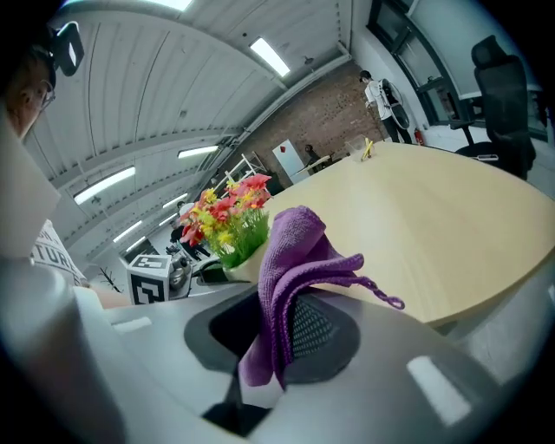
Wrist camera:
Tell me the distance from the viewpoint to the cloth seen at (291, 261).
About 0.09 meters.

Give me the depth of the spot at pixel (238, 145).
The depth is 4.36 meters.

Using depth, how far is the spot at pixel (238, 145) from the spot at pixel (382, 265)?
It's about 5.26 meters.

What's the camera depth reading for the spot at pixel (298, 144)?
Roughly 3.61 meters from the viewpoint.

Would you say the spot at pixel (159, 170) sits under 1 meter away from the camera? Answer yes or no.
no

whats closer to the camera the spot at pixel (382, 265) or the spot at pixel (170, 181)
The spot at pixel (382, 265) is in front.

